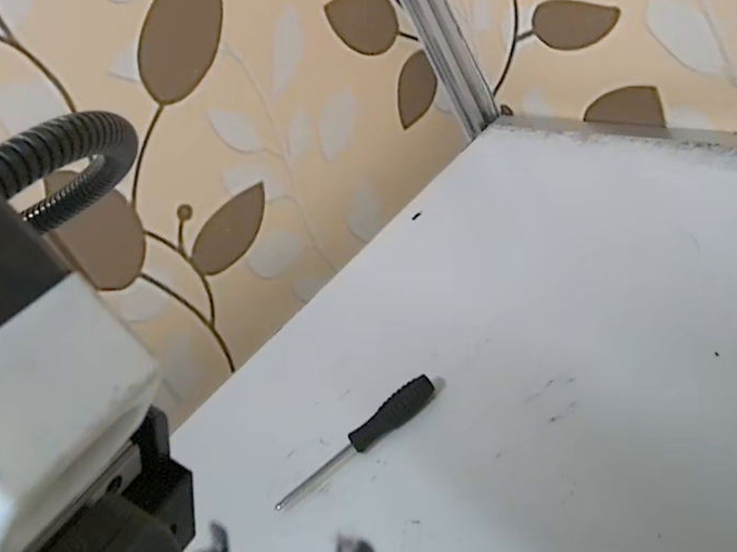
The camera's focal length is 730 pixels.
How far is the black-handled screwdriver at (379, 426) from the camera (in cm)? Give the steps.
Physical span ≈ 12.5 cm
Opposite edges: (305, 494), (431, 379)
Span in the image = √((431 - 305)² + (494 - 379)²) = 171 px
Distance = focal length × physical span / span in the image = 730 × 12.5 / 171 = 53.4 cm
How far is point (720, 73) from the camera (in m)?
0.60
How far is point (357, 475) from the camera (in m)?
0.53
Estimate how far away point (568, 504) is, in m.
0.43
